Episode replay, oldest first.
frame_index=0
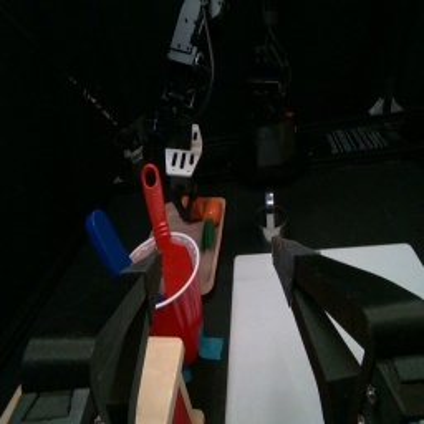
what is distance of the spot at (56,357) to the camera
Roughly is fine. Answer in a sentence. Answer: The scene depth at the spot at (56,357) is 7 centimeters.
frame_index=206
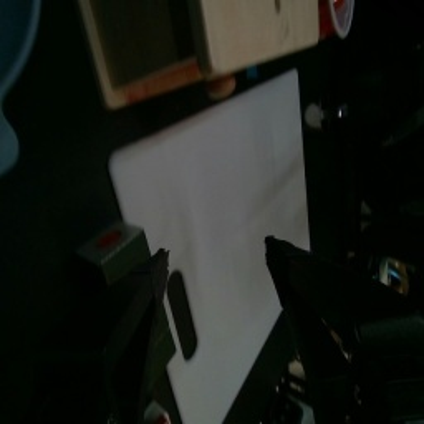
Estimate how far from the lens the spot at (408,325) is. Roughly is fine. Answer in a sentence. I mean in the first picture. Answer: The spot at (408,325) appears at a camera distance of 7 centimeters.
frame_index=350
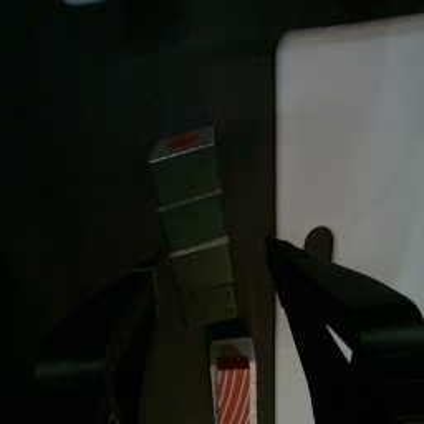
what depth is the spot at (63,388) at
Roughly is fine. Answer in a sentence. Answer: The camera is separated from the spot at (63,388) by 7 centimeters.
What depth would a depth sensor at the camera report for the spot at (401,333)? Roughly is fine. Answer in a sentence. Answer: Relative to the camera, the spot at (401,333) sits at a depth of 7 centimeters.
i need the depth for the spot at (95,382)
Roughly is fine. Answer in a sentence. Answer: Looking through the camera, the spot at (95,382) is about 7 centimeters away.
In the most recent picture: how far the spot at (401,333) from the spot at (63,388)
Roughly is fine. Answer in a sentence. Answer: The distance separating the spot at (401,333) and the spot at (63,388) is roughly 9 centimeters.
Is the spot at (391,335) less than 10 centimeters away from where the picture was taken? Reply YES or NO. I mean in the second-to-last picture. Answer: YES.
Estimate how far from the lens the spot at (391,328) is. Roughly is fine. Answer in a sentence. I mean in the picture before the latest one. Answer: Measured from the camera, the spot at (391,328) is 7 centimeters away.
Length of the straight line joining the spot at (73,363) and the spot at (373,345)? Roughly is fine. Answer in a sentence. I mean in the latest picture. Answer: Taking depth into account, the spot at (73,363) and the spot at (373,345) are 8 centimeters apart.
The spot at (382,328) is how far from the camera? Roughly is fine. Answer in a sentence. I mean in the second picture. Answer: Measured from the camera, the spot at (382,328) is 7 centimeters away.
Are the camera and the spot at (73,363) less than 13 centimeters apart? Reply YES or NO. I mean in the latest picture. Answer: YES.
